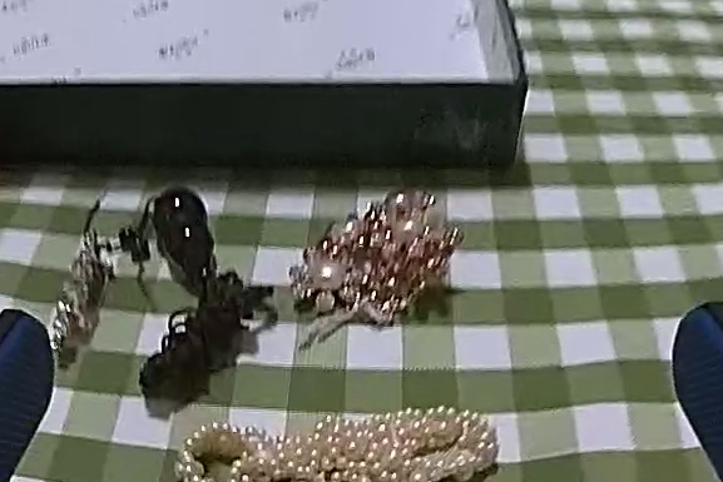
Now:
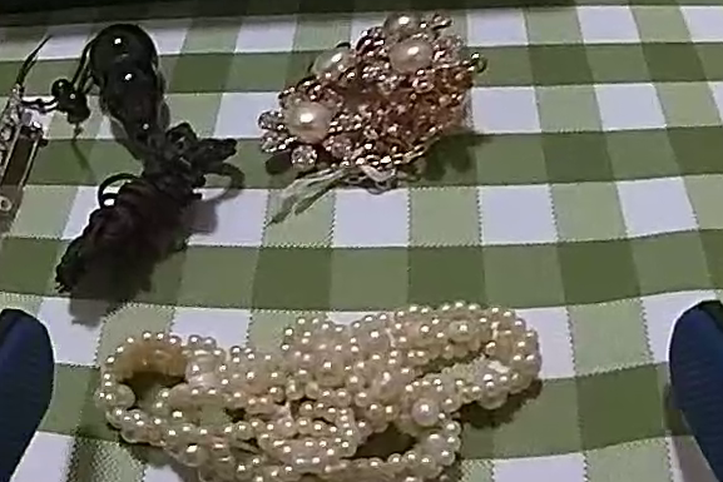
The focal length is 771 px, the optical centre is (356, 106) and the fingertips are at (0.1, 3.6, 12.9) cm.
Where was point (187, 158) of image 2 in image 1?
[239, 299]
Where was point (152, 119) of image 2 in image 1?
[206, 266]
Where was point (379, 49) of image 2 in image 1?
[381, 222]
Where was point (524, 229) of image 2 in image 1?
[487, 359]
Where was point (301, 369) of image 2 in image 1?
[333, 448]
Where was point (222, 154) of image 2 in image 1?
[261, 296]
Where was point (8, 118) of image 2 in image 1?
[87, 256]
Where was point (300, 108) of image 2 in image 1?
[320, 264]
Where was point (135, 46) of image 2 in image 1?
[191, 208]
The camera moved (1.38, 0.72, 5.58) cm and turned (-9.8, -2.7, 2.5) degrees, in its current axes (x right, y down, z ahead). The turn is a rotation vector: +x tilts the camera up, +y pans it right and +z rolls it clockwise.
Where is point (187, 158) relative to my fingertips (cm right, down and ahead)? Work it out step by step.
In image 1: (239, 299)
Lens distortion: small
Without the rotation = (239, 299) rotated by (9.8, 2.7, -2.5) degrees = (284, 167)
Shift in x = 284 - 187 = 97 px
Pixels from centre = 284 - 356 = -72 px
Depth = (focal length * move right - pixels from centre * move ahead) / shift = (771 * 1.38 - (-72) * 5.58) / 97 = (1063.98 - (-401.76)) / 97 = 1465.74 / 97 = 15.1 cm
Right of the camera = (x - centre x) * depth / focal length = (187 - 356) * 15.1 / 771 = -3.3 cm
Down from the camera = (y - centre y) * depth / focal length = (158 - 106) * 15.1 / 771 = 1.0 cm
From the fingertips = (right, down, depth) - fingertips = (-3.3, 1.0, 15.1) - (0.1, 3.6, 12.9) = (-3.4, -2.6, 2.2) cm
Between the fingers? no
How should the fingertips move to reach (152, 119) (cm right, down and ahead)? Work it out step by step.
In image 1: (206, 266)
Lens distortion: small
Without the rotation = (206, 266) rotated by (9.8, 2.7, -2.5) degrees = (250, 137)
Shift in x = 250 - 152 = 98 px
Pixels from centre = 250 - 356 = -106 px
Depth = (focal length * move right - pixels from centre * move ahead) / shift = (771 * 1.38 - (-106) * 5.58) / 98 = (1063.98 - (-591.48)) / 98 = 1655.46 / 98 = 16.9 cm
Right of the camera ≈ -4.6 cm
Down from the camera ≈ 0.3 cm
From the fingertips = (right, down, depth) - fingertips = (-4.6, 0.3, 16.9) - (0.1, 3.6, 12.9) = (-4.7, -3.3, 4.0) cm
Between the fingers? no
